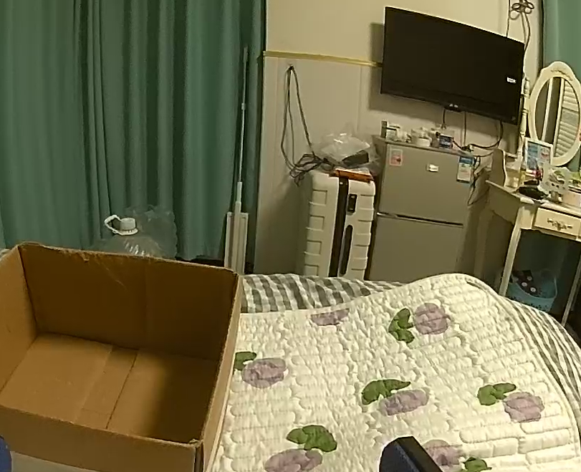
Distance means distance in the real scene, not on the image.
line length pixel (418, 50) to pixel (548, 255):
1.2 m.
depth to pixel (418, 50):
1.9 m.
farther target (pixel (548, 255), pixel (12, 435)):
Pixel (548, 255).
